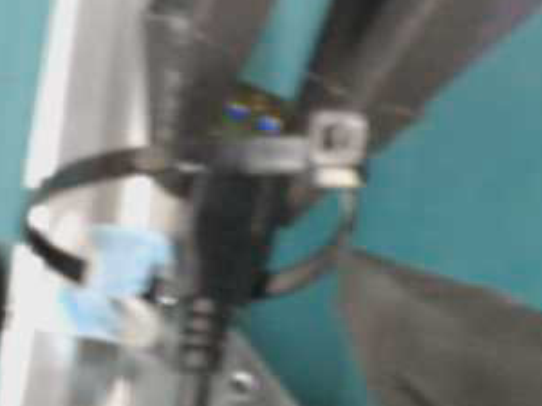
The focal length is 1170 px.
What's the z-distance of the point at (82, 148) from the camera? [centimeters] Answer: Roughly 22.0 centimeters from the viewpoint.
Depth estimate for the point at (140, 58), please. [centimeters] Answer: It's about 23.5 centimeters away.
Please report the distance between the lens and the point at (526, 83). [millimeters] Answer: I'd say 298 millimeters.
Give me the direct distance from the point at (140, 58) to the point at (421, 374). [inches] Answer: Best guess: 5.2 inches.
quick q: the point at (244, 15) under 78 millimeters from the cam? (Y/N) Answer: N
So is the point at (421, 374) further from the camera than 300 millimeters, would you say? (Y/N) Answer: N
